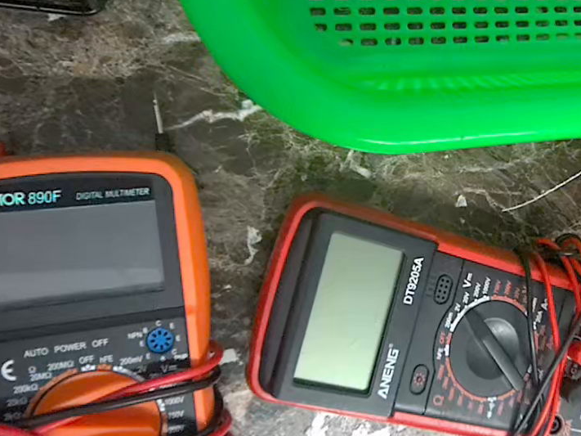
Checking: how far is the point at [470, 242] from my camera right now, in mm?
251 mm

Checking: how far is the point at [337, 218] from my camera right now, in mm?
237 mm

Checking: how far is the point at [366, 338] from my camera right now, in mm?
244 mm

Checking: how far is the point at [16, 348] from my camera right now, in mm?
225 mm

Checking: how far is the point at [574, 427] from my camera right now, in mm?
248 mm

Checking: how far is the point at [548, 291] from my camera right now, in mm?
238 mm

